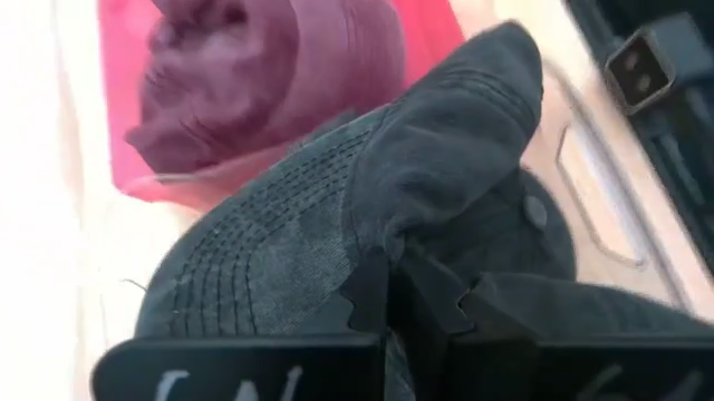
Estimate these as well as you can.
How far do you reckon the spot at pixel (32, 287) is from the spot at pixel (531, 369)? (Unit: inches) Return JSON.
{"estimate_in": 16.1}
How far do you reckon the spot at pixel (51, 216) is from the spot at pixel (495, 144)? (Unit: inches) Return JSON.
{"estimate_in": 15.1}
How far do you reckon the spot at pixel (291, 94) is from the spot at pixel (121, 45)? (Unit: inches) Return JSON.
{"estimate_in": 6.0}
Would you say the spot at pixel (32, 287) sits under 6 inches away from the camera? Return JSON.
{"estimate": false}
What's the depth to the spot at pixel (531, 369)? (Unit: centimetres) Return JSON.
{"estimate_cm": 3.6}
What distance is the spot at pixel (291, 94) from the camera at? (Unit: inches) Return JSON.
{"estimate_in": 9.1}
